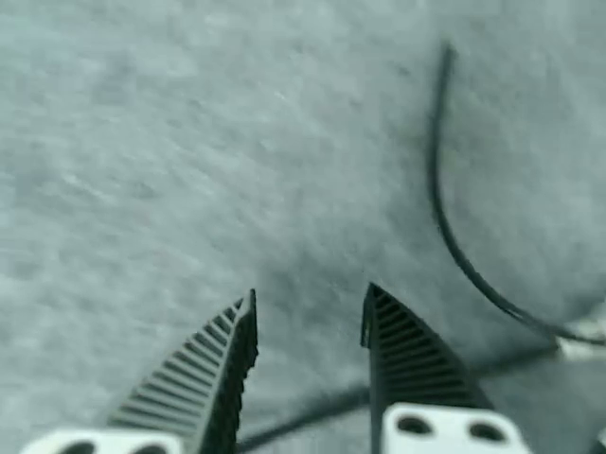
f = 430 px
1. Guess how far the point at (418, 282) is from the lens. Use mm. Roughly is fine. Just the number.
150
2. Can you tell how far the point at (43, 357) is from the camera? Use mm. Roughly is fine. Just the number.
141
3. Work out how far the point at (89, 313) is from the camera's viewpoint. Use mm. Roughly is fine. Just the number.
142
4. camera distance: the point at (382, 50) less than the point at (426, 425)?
no
